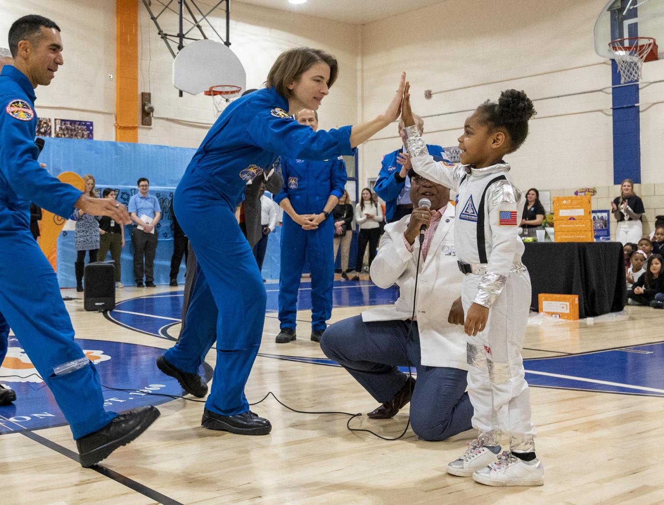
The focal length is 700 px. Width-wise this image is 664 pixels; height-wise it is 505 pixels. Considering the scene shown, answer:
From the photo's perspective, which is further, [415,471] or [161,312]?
[161,312]

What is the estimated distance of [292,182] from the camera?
6.04m

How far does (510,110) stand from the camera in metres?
2.45

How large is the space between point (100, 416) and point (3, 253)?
68 centimetres

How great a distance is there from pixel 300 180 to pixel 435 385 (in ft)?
11.1

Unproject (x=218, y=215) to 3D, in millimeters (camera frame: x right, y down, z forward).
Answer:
(-474, -157, 2947)

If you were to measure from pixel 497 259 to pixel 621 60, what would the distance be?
10.1 m

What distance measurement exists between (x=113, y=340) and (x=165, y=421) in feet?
8.62

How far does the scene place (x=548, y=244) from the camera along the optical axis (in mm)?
7883

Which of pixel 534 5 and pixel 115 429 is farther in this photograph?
pixel 534 5

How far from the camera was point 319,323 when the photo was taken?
5836 millimetres

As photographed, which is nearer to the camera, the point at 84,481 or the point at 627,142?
the point at 84,481

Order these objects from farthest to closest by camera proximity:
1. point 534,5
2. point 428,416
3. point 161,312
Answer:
point 534,5 → point 161,312 → point 428,416

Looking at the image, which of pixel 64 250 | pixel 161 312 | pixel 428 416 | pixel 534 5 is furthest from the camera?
pixel 534 5

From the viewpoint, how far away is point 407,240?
2963 mm

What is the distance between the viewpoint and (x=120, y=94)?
1340 cm

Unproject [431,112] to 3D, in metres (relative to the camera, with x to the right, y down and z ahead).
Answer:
(2.22, -3.12, 15.64)

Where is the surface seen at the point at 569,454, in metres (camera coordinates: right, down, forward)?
(0.92, 0.78, 2.71)

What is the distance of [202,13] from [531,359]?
468 inches

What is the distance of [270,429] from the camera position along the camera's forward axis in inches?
120

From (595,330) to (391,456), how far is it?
15.0 ft

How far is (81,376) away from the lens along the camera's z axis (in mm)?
2514

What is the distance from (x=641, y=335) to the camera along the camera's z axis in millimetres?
6258
